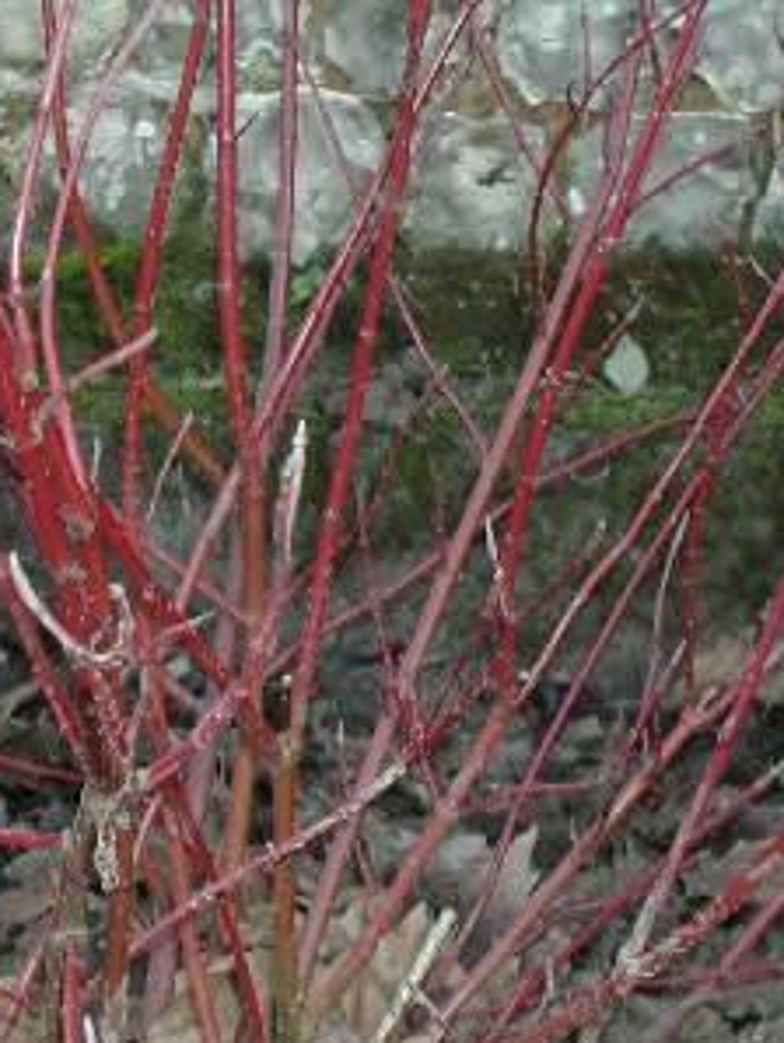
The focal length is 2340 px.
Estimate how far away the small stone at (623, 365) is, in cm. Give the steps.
Edge pixels: (625, 334), (625, 395)
Actual size ≈ 8.3 cm
Apparent size = 395 − 334 = 61 px
Distance = focal length × actual size / apparent size = 2340 × 8.3 / 61 = 318.4 cm
